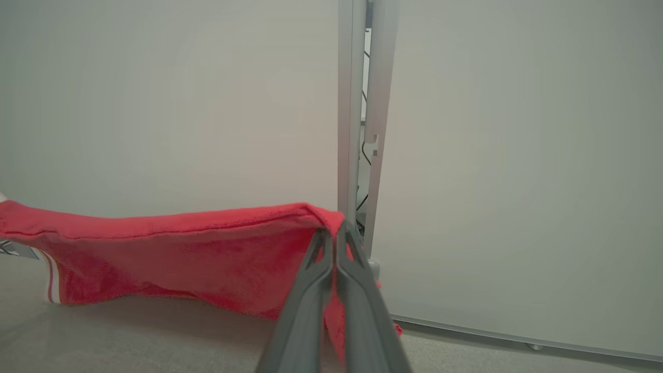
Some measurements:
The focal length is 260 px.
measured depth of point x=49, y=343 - 246 millimetres
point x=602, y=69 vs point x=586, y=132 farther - point x=586, y=132
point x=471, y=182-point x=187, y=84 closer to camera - point x=471, y=182
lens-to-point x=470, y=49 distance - 301 millimetres
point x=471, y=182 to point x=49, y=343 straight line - 536 millimetres
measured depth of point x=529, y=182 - 351 millimetres
